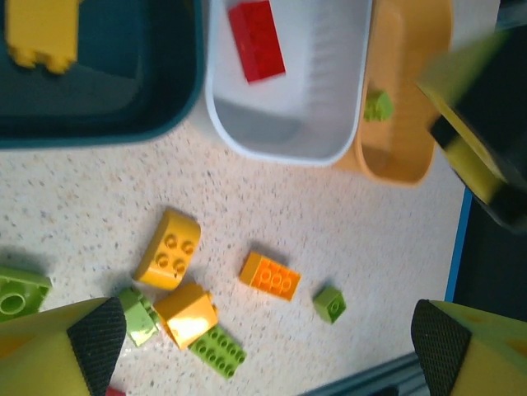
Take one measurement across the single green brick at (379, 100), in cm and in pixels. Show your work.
Real span ≈ 3.6 cm
Opposite edges: (377, 121), (381, 90)
Span in pixels = √((381 − 377)² + (121 − 90)²) = 31 px
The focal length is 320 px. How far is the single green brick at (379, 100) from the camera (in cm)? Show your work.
Depth = focal length × real span / span in pixels = 320 × 3.6 / 31 = 37.2 cm
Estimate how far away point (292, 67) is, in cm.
32.9
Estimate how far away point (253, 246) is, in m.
0.332
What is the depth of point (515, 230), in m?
0.190
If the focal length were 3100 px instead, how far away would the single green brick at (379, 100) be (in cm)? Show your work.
Depth = focal length × real span / span in pixels = 3100 × 3.6 / 31 = 360.0 cm
